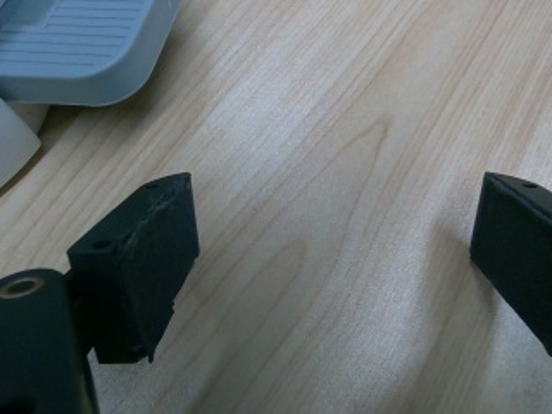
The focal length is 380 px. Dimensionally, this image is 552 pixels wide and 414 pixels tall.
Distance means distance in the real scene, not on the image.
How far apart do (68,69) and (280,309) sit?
0.079 metres

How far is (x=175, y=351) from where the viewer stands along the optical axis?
0.096 m

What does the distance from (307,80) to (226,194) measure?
50mm

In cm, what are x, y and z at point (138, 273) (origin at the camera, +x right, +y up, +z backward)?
(-2.4, -1.2, -6.9)

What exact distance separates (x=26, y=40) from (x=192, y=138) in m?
0.047

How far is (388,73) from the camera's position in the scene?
0.420 ft

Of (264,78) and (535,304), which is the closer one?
(535,304)

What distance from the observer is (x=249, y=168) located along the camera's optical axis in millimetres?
116

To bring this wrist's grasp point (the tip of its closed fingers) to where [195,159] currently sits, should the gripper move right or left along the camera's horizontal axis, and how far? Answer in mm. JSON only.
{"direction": "left", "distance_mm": 45}

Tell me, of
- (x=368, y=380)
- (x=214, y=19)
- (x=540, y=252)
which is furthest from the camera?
(x=214, y=19)

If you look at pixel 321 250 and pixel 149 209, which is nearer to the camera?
pixel 149 209

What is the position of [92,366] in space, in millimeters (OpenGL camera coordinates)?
(-44, -39, -94)

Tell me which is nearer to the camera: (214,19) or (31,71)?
(31,71)

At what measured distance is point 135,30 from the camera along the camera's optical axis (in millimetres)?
97

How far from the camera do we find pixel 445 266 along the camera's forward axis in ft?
0.323

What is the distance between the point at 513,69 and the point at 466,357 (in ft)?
0.331

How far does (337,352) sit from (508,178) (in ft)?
0.194

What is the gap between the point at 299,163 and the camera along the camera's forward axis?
11.5 centimetres

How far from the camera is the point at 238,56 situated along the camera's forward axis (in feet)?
0.445

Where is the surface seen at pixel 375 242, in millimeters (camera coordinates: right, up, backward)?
(28, -10, -103)

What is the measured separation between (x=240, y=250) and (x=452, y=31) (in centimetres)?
11.3

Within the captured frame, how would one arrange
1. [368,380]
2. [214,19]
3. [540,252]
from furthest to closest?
[214,19]
[368,380]
[540,252]

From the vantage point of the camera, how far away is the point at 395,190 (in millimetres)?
109

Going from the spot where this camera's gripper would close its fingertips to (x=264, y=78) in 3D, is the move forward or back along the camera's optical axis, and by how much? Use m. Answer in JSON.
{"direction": "forward", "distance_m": 0.020}

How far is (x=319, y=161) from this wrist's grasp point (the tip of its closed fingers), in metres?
0.018

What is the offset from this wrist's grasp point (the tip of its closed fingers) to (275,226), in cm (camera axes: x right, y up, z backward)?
(-2.0, -0.4, 0.3)

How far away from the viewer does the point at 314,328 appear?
0.311 ft
